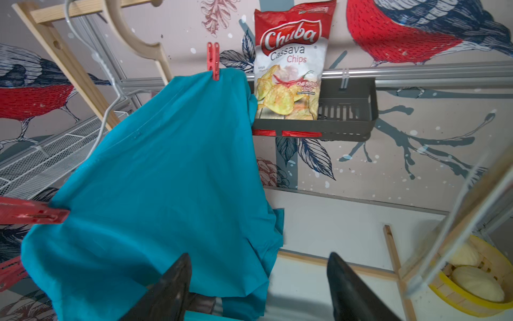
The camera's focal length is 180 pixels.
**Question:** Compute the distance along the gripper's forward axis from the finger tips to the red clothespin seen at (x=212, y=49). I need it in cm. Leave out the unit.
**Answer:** 29.4

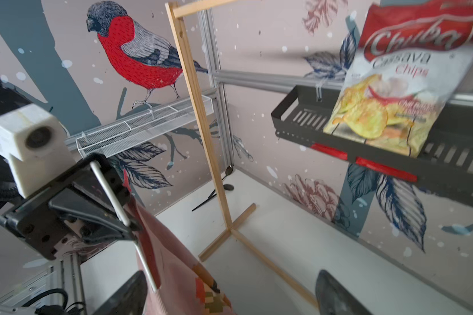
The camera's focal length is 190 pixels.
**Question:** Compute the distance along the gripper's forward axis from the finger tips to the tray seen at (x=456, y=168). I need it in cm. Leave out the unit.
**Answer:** 16.9

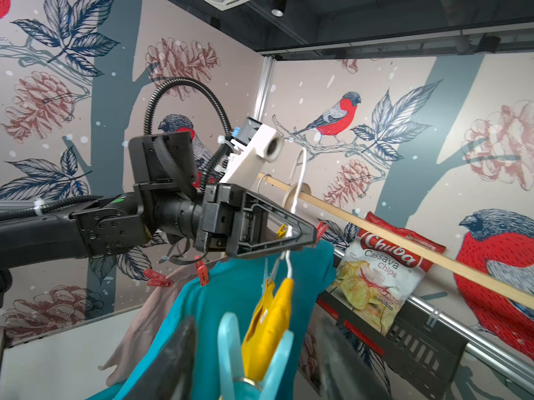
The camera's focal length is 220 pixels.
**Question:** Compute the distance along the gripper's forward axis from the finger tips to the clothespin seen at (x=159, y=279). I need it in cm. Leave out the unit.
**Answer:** 22.9

